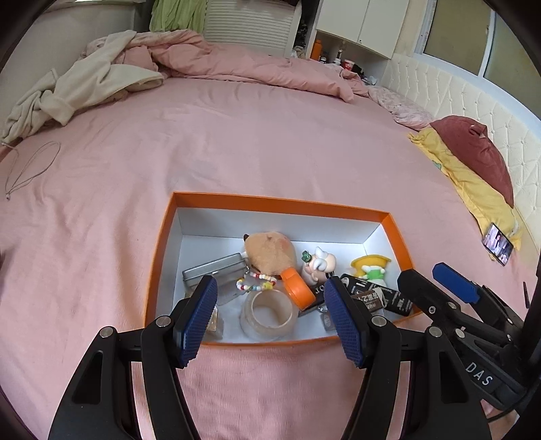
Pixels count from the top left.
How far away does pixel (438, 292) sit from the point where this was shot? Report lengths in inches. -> 3.6 in
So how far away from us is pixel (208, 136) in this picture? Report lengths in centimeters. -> 36.9 cm
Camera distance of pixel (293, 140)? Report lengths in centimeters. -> 41.1 cm
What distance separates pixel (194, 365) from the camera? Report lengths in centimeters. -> 14.3 cm
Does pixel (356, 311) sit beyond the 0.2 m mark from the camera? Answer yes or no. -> No
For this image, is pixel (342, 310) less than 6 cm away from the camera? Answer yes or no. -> No
